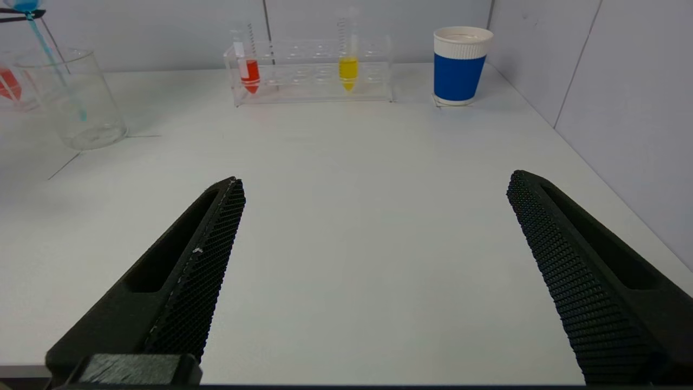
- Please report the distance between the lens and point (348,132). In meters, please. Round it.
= 0.45
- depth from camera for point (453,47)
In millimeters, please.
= 448
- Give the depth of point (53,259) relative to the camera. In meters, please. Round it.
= 0.29
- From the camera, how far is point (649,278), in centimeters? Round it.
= 8
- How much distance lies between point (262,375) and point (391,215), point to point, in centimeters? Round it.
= 17
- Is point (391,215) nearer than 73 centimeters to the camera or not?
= Yes.
